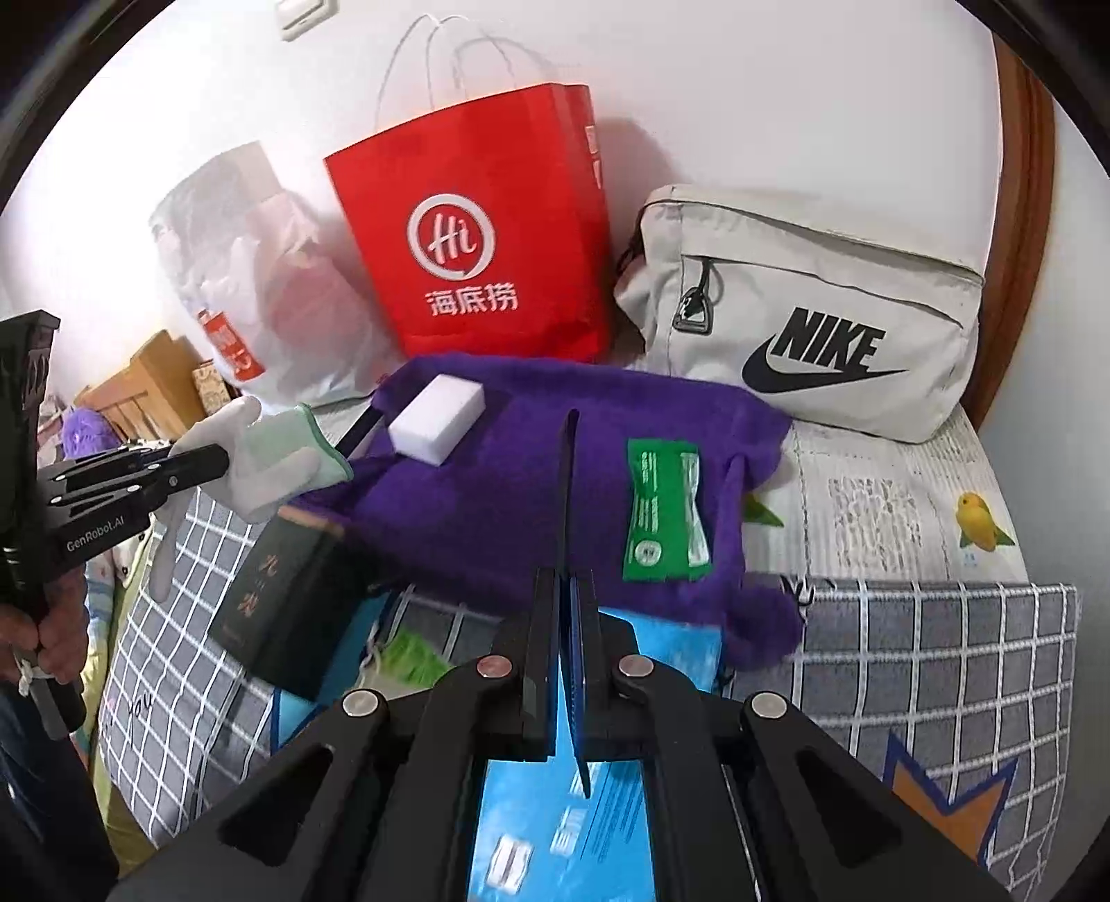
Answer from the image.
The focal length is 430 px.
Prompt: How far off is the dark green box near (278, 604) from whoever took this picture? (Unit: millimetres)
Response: 217

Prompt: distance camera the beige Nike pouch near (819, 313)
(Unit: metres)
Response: 0.268

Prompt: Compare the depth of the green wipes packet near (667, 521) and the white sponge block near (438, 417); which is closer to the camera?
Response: green wipes packet

